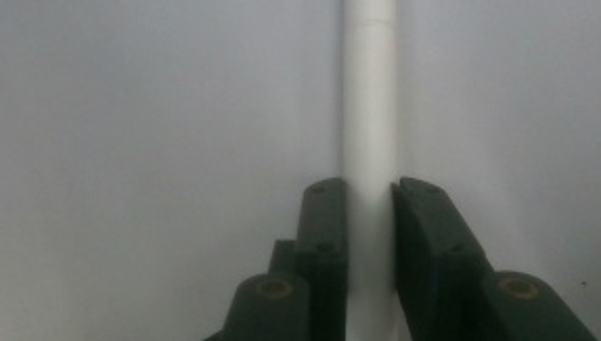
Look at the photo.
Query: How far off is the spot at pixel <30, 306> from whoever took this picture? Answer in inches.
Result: Estimated at 4.7 inches.
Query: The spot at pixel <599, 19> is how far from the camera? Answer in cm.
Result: Its depth is about 11.4 centimetres.
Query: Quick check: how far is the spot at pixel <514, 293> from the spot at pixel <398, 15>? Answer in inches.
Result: Around 3.1 inches, point to point.
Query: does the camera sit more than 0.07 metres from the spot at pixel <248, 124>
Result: Yes
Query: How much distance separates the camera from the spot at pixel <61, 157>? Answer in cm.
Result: The depth is 12.4 centimetres.
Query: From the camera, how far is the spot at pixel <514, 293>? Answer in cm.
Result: About 6.2 centimetres.
